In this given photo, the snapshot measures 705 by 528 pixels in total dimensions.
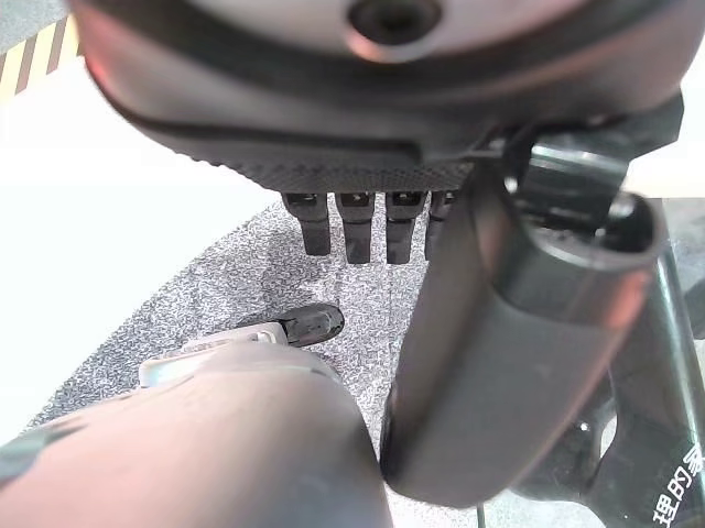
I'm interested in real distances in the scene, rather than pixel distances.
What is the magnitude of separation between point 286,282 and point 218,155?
527 mm

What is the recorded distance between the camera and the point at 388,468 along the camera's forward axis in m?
0.099

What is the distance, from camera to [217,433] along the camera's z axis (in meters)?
0.092

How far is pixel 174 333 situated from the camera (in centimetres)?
54.3

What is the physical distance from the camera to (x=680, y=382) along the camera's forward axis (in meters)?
0.320

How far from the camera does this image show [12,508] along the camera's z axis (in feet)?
0.244

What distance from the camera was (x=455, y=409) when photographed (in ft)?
0.227

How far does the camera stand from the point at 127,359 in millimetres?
527

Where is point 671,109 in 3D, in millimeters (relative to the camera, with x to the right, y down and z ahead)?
(46, -26, 50)

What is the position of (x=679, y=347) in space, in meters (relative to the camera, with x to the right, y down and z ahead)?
(0.303, 0.067, 0.323)

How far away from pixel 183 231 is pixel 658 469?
67.7 centimetres

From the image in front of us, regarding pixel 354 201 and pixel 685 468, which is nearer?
pixel 354 201

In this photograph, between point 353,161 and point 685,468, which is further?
point 685,468

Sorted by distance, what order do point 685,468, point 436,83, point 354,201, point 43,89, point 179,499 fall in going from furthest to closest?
point 43,89 > point 685,468 > point 354,201 > point 179,499 > point 436,83

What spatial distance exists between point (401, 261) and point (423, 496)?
0.134 meters

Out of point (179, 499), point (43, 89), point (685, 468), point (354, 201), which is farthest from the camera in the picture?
point (43, 89)

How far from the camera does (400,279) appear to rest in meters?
0.610

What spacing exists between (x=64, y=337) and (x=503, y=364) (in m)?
0.676

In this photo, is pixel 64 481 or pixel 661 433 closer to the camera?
pixel 64 481

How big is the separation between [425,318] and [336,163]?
0.121ft

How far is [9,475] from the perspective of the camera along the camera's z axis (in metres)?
0.087

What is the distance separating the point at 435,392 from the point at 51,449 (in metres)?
0.111

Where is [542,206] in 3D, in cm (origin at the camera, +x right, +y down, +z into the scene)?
(2.9, -1.2, 5.5)
